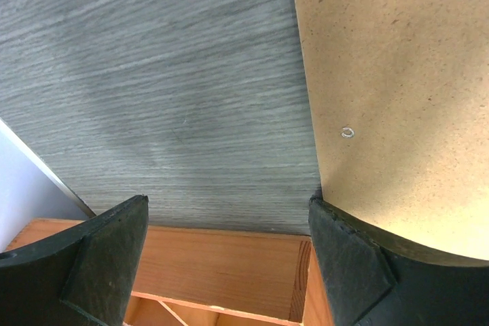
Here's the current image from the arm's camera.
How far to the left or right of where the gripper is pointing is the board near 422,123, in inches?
2.7in to the right, roughly.
